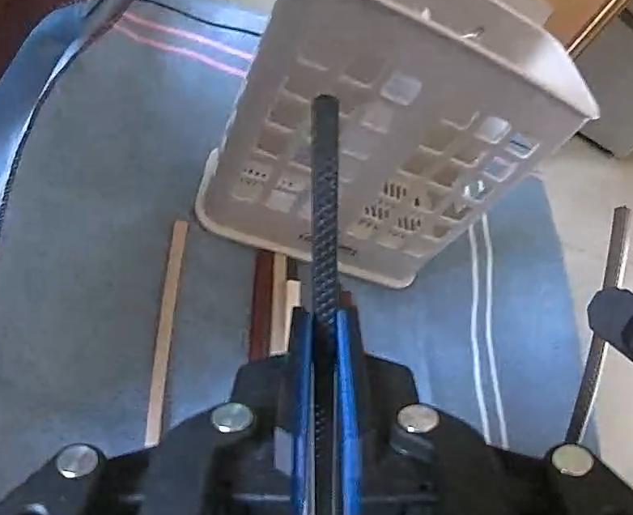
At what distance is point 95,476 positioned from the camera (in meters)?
0.067

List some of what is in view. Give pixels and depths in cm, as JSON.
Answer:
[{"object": "black textured chopstick", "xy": [324, 194], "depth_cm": 14.4}, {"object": "white perforated utensil holder", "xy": [399, 98], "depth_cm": 18.9}, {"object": "blue cloth", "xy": [50, 292], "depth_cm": 20.7}]

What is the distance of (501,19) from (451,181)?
88 mm

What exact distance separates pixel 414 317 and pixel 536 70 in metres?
0.159

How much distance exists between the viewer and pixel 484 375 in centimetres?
29.6

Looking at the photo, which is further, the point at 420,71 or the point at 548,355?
the point at 548,355

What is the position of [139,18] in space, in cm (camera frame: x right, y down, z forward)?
(-12.3, -16.2, 30.2)

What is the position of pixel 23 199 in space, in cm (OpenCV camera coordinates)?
(-14.3, -2.5, 21.4)

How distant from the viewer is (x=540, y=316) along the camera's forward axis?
334 millimetres

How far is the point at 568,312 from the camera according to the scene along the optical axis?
1.123ft

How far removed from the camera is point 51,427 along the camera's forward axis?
0.181 metres

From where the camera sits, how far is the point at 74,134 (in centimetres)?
24.2

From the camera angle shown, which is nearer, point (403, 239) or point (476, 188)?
point (476, 188)

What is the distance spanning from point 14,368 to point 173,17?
0.842 ft

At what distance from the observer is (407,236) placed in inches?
10.48

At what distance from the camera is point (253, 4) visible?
3.718ft

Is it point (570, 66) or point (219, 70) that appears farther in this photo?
point (219, 70)

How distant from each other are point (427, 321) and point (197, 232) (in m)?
0.147
